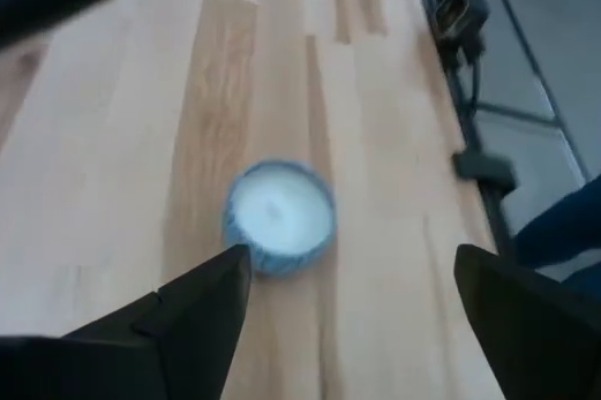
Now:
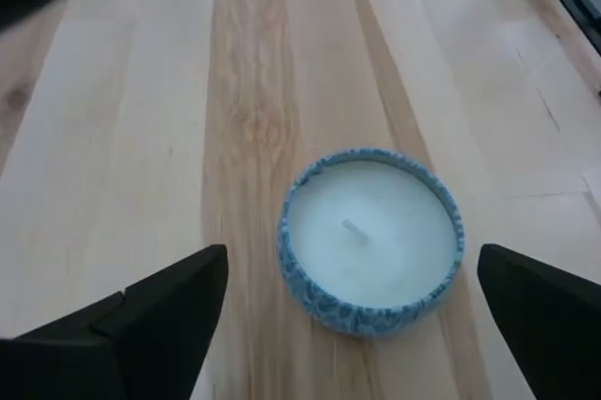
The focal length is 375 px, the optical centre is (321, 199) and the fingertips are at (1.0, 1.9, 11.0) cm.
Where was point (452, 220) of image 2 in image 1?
[332, 212]
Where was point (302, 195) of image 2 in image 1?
[245, 181]
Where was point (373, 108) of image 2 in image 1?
[302, 131]
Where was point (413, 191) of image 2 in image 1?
[312, 192]
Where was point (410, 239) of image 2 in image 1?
[304, 223]
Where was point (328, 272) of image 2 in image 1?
[253, 228]
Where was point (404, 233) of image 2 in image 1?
[303, 215]
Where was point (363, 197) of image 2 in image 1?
[283, 190]
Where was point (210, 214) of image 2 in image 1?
[176, 183]
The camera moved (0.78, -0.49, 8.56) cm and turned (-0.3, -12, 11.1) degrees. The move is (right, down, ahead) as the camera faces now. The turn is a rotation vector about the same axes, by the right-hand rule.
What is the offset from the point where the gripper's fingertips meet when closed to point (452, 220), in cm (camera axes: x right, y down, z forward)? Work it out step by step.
Same point in image 1: (332, 212)
Lens distortion: small
With the camera's turn undone = (332, 212) rotated by (0.3, 12, -11.1) degrees = (414, 200)
Parallax in x = 414 − 452 = -38 px
Pixels from centre = 414 − 321 = 93 px
Depth = (focal length × move right − pixels from centre × move ahead) ÷ parallax = (375 × 0.78 − 93 × 8.56) ÷ (-38) = (292.5 − 796.08) ÷ (-38) = -503.58 ÷ (-38) = 13.3 cm
Right of the camera = (x − centre x) × depth ÷ focal length = (452 − 321) × 13.3 ÷ 375 = 4.6 cm
Down from the camera = (y − centre y) × depth ÷ focal length = (220 − 199) × 13.3 ÷ 375 = 0.7 cm
Offset = (right, down, depth) − fingertips = (4.6, 0.7, 13.3) − (1.0, 1.9, 11.0) = (3.6, -1.2, 2.3) cm
Would the fingertips close on that exact spot? no
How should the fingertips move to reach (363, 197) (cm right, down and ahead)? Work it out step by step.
Same point in image 1: (283, 190)
Lens distortion: small
With the camera's turn undone = (283, 190) rotated by (0.3, 12, -11.1) degrees = (360, 188)
Parallax in y = 188 − 197 = -9 px, too small to triangulate
Depth by eye ≈ 13.7 cm
Right of the camera = (x − centre x) × depth ÷ focal length = (363 − 321) × 13.7 ÷ 375 = 1.5 cm
Down from the camera = (y − centre y) × depth ÷ focal length = (197 − 199) × 13.7 ÷ 375 = -0.1 cm
Offset = (right, down, depth) − fingertips = (1.5, -0.1, 13.7) − (1.0, 1.9, 11.0) = (0.5, -2.0, 2.7) cm
Would the fingertips close on that exact spot? no
